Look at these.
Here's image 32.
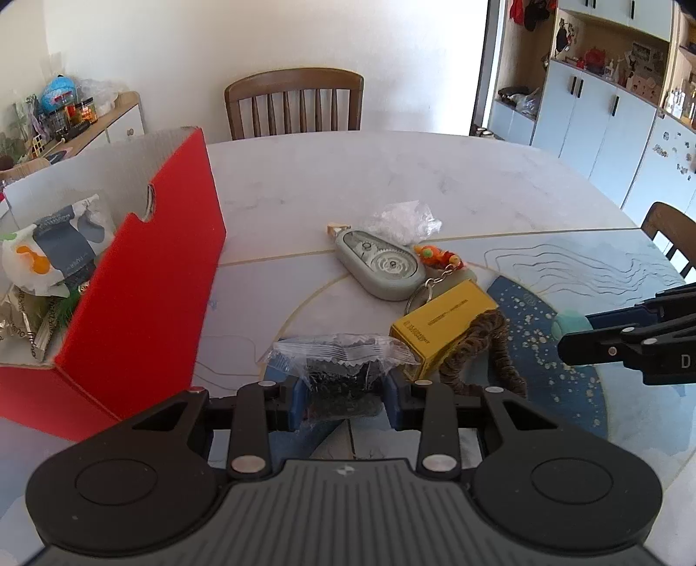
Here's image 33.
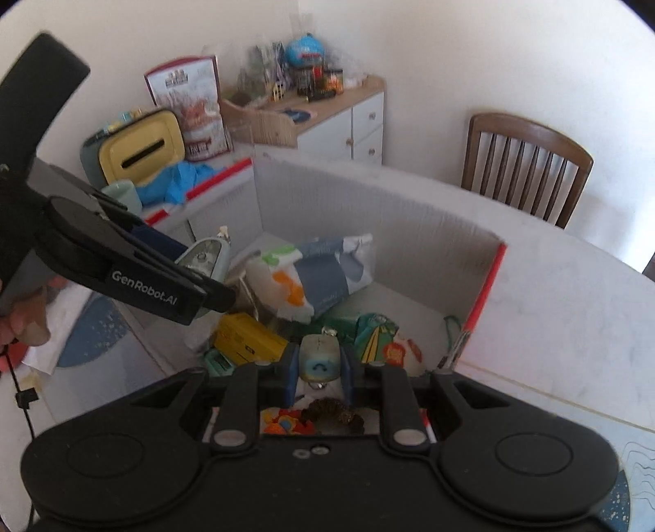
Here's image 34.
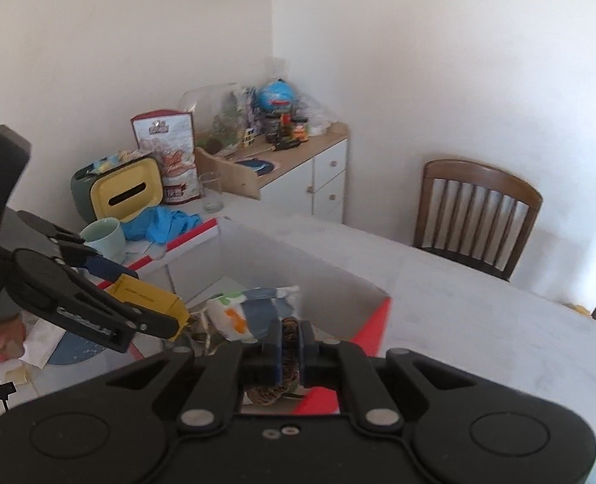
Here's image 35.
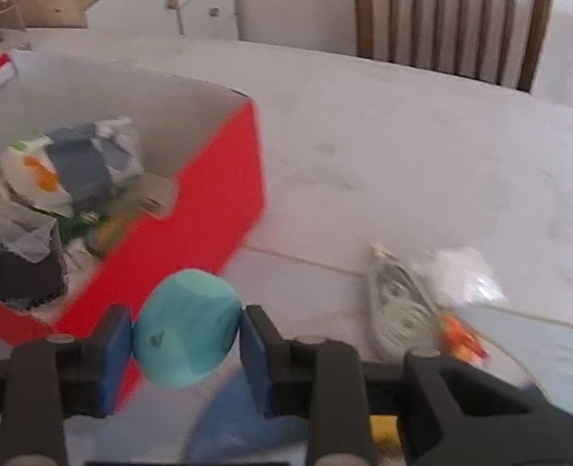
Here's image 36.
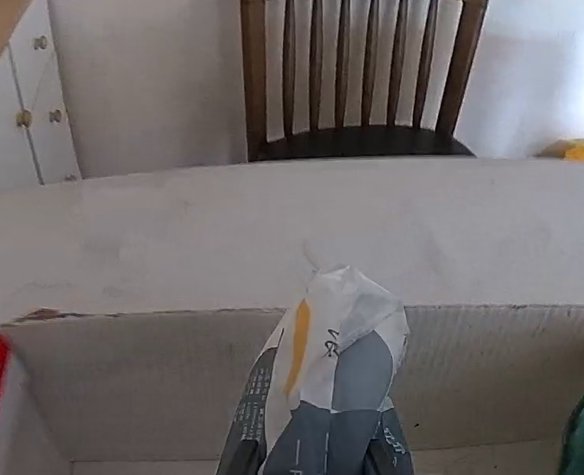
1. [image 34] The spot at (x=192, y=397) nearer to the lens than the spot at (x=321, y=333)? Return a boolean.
True
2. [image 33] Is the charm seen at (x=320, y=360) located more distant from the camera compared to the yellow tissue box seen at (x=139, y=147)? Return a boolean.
False
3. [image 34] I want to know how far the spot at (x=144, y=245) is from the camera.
About 57.9 cm.
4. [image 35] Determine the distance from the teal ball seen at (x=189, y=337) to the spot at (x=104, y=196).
They're about 31.8 cm apart.
